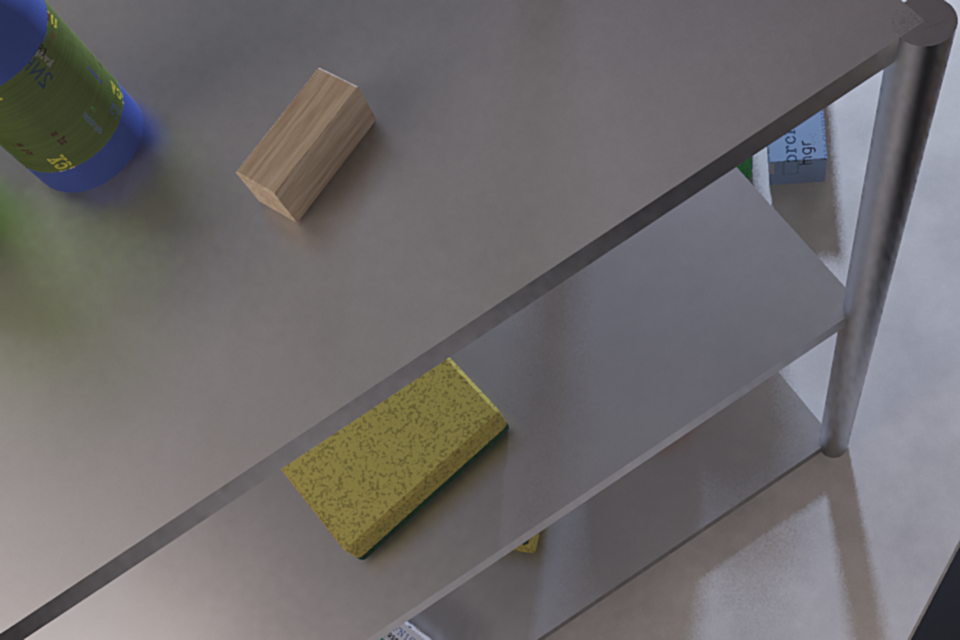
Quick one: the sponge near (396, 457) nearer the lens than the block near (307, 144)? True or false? False.
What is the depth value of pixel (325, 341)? ~37.0 cm.
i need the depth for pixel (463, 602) ~80.2 cm.
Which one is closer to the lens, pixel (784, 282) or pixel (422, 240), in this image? Pixel (422, 240).
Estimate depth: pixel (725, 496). ~79.0 cm.
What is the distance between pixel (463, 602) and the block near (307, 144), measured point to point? ~50.4 cm.
